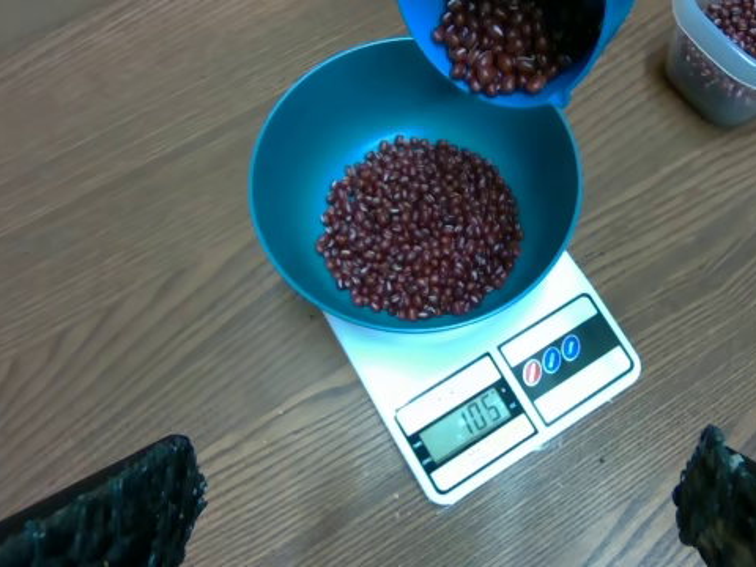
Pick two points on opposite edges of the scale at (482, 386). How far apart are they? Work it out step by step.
Real span ≈ 15.3 cm
Edges: (380, 415), (595, 294)
Span in the image = √((595 - 380)² + (415 - 294)²) = 247 px
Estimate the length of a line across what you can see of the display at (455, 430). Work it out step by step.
Real span ≈ 5.3 cm
Edges: (427, 449), (502, 401)
Span in the image = √((502 - 427)² + (449 - 401)²) = 89 px
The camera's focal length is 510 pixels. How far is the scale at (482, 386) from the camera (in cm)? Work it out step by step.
Distance = focal length · real span / span in the image = 510 · 15.3 / 247 = 31.6 cm
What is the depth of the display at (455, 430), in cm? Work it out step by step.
Distance = focal length · real span / span in the image = 510 · 5.3 / 89 = 30.4 cm
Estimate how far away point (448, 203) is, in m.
0.307
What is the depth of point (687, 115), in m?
0.395
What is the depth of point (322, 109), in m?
0.295
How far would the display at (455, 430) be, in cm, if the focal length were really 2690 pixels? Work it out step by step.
Distance = focal length · real span / span in the image = 2690 · 5.3 / 89 = 160.2 cm
